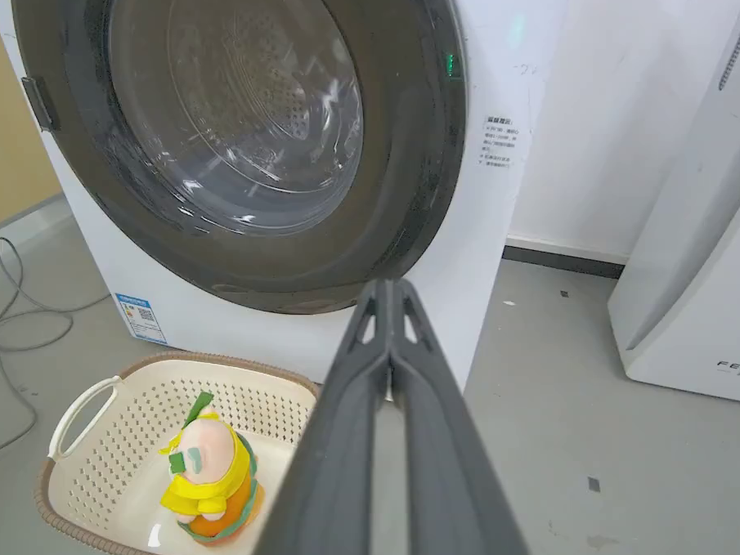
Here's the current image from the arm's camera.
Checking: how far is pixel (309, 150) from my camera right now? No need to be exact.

0.48 meters

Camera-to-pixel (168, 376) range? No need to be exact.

0.59 meters

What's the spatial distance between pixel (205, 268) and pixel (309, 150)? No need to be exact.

0.21 meters

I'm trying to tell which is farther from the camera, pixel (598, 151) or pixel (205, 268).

pixel (598, 151)

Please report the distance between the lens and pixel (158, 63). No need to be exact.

0.45 meters

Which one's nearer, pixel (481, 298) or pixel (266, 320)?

pixel (481, 298)

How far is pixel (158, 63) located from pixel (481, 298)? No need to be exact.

0.46 meters

